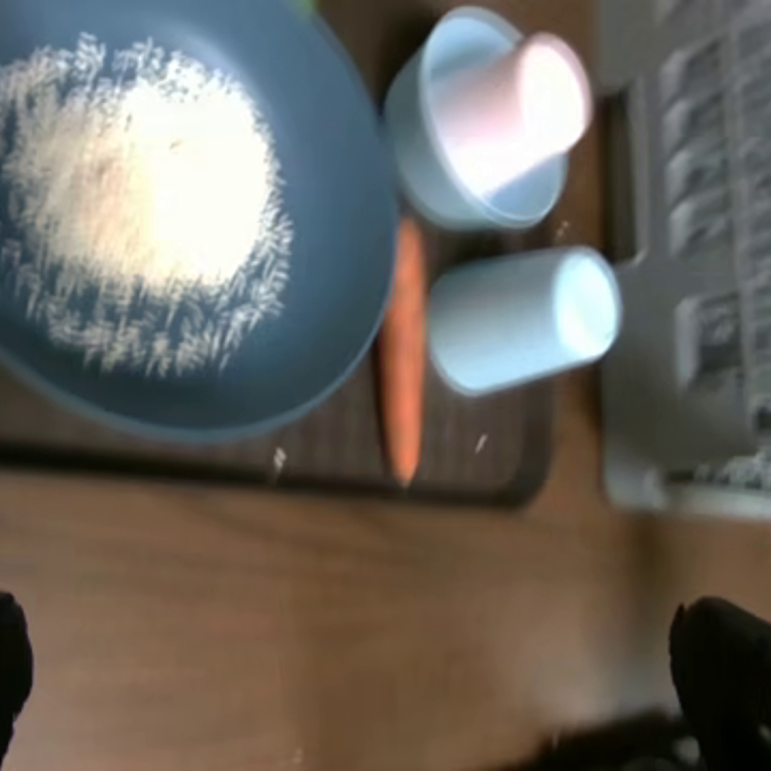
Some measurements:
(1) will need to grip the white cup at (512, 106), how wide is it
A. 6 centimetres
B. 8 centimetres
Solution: A. 6 centimetres
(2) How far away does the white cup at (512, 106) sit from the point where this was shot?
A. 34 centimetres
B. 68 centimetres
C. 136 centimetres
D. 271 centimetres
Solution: A. 34 centimetres
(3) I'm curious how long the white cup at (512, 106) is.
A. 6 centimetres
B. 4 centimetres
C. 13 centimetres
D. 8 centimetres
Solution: D. 8 centimetres
